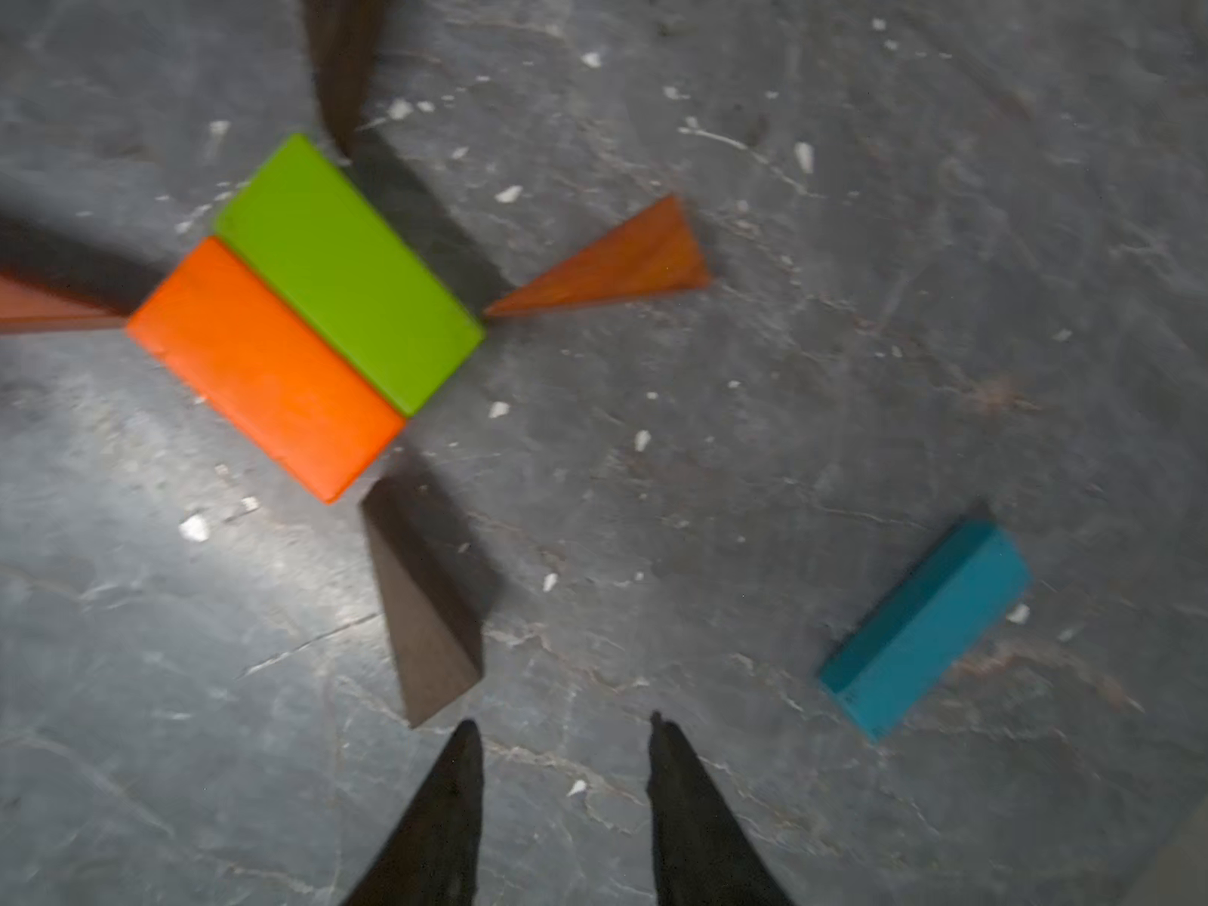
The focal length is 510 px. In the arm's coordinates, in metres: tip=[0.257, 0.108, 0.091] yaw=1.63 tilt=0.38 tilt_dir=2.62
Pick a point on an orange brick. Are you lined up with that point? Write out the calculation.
Orange brick: at (226, 334)
Going straight down, the gripper lands at: (526, 575)
Gap right in the picture ≈ -0.075 m
Gap up in the picture ≈ 0.073 m
Picture right, in the arm's axes = (cos(yaw), sin(yaw)) = (cos(1.63), sin(1.63)) = (-0.059, 0.998)
Picture up, in the arm's axes = (-sin(yaw), cos(yaw)) = (-0.998, -0.059)
Move = gap right × picture right + gap up × picture up = -0.075 × (-0.059, 0.998) + 0.073 × (-0.998, -0.059) = (-0.068, -0.079) m
New position = tip + move = (0.257, 0.108) + (-0.068, -0.079) = (0.189, 0.029) m
Length of the move = √((-0.068)² + (-0.079)²) = 0.104 m
Lined up (within 0.02 m)? 0.104 ≥ 0.02, so no
